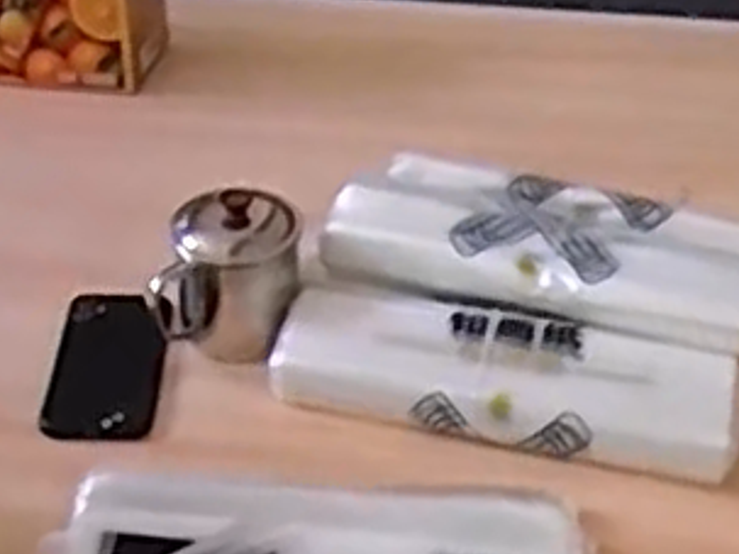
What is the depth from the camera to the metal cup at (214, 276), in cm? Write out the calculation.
Edges: (223, 187), (223, 364)
True span across the view: about 12.3 cm
Span in the image = 364 - 187 = 177 px
Focal length: about 1410 px
Distance = focal length * true span / span in the image = 1410 * 12.3 / 177 = 98.0 cm
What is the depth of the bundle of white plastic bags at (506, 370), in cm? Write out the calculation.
Edges: (278, 334), (738, 426)
True span across the view: about 30.7 cm
Span in the image = sqrt((738 - 278)^2 + (426 - 334)^2) = 469 px
Distance = focal length * true span / span in the image = 1410 * 30.7 / 469 = 92.3 cm
